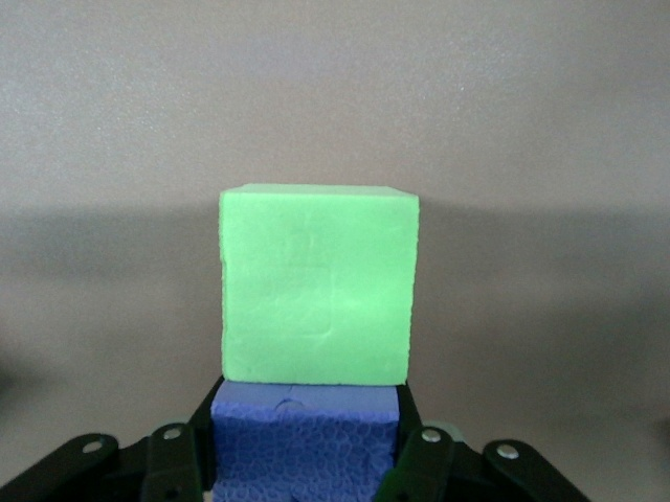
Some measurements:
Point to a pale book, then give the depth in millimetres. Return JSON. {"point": null, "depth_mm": null}
Where in the image do you see the purple block, and how far from the camera (in millimetres)? Return JSON. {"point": [307, 445], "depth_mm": 120}
